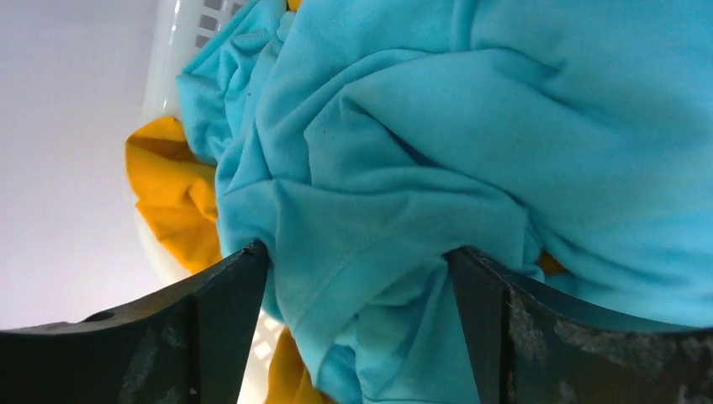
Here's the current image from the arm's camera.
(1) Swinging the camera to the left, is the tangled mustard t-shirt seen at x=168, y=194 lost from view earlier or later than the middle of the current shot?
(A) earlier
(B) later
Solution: (B)
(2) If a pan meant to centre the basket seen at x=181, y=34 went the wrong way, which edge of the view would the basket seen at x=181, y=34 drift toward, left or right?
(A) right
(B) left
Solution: (B)
